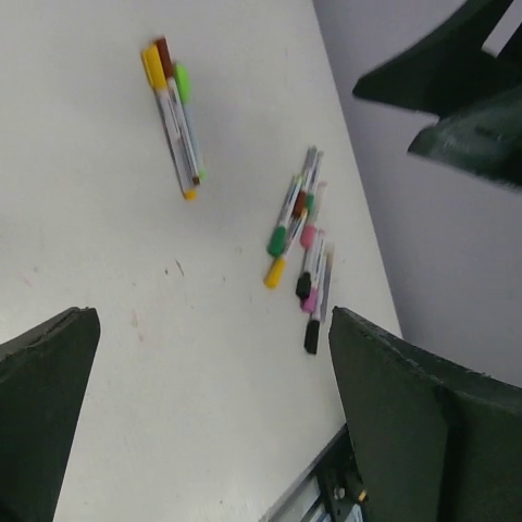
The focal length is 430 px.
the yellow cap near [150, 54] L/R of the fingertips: Left
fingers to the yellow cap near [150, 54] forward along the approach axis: 0.299 metres
